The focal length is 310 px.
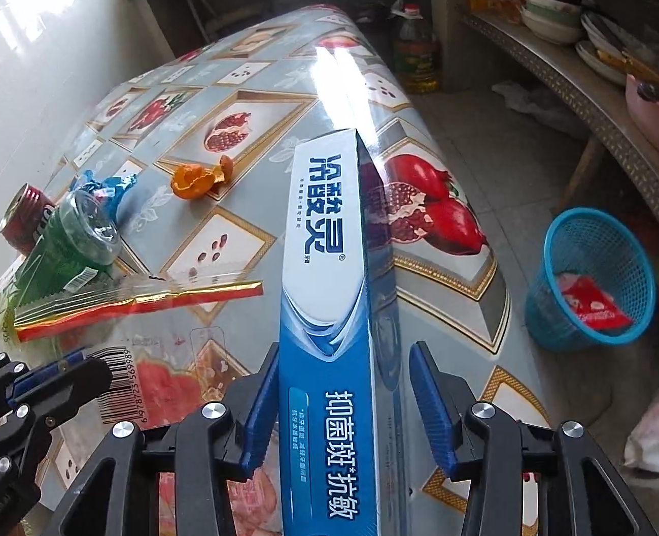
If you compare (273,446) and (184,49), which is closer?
(273,446)

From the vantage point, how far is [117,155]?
1.049 feet

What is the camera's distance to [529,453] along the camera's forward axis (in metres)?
0.056

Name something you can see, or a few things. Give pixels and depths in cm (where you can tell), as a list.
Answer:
- green bottle [70,251]
- orange peel [197,180]: 20.9 cm
- floor [509,144]: 77.2 cm
- blue wrapper [111,187]: 22.7 cm
- red can [25,218]
- blue basket [595,246]: 44.4 cm

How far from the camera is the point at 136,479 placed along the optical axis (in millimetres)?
52

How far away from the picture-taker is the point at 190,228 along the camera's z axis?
21.2 centimetres

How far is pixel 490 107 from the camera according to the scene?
863mm

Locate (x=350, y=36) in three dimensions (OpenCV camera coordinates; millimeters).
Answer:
(23, -311, 334)

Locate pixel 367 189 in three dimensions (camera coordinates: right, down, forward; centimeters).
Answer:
(1.7, -3.5, 13.7)

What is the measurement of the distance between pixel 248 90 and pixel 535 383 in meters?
0.367

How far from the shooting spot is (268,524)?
11.1 cm

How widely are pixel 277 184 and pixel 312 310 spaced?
0.421ft

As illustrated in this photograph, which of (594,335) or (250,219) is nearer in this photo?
(250,219)

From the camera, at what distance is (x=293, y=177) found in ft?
0.462

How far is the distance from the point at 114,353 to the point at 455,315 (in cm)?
15.9

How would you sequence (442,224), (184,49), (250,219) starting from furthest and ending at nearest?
(184,49)
(250,219)
(442,224)

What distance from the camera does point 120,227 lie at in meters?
0.238

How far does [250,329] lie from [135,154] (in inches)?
11.44
